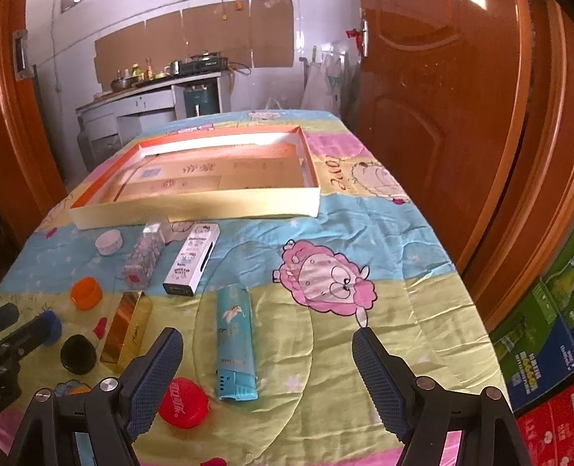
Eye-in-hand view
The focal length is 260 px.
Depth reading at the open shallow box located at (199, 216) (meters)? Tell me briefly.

Roughly 0.255 m.

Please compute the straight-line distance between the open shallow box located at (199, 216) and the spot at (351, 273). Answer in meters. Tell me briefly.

It comes to 0.160 m.

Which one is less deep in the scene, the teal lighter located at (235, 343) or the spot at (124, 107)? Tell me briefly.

The teal lighter located at (235, 343) is closest.

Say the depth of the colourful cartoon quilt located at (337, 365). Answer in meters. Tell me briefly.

It's 0.141 m away.

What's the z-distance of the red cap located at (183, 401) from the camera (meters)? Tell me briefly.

Around 0.109 m.

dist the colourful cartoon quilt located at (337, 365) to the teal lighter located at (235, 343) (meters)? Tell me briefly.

That's roughly 0.064 m.

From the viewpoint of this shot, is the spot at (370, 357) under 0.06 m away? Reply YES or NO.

NO.

